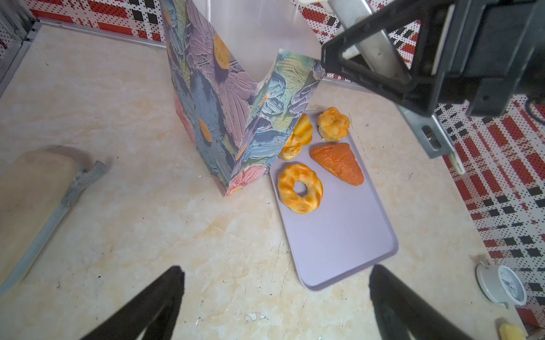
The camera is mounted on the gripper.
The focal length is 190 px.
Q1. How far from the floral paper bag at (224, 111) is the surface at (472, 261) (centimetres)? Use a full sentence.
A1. The distance of the surface at (472, 261) from the floral paper bag at (224, 111) is about 71.8 cm.

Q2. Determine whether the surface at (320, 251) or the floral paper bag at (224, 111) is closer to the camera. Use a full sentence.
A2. The surface at (320, 251) and the floral paper bag at (224, 111) differ in depth, and the closer of them is the floral paper bag at (224, 111).

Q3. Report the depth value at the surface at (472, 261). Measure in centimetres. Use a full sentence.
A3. Seen from the camera, the surface at (472, 261) lies at a depth of 51.2 cm.

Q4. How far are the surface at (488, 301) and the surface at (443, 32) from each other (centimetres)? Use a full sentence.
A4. As the crow flies, the surface at (488, 301) to the surface at (443, 32) is 69.2 cm.

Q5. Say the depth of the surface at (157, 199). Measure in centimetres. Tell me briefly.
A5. The scene depth at the surface at (157, 199) is 33.8 cm.

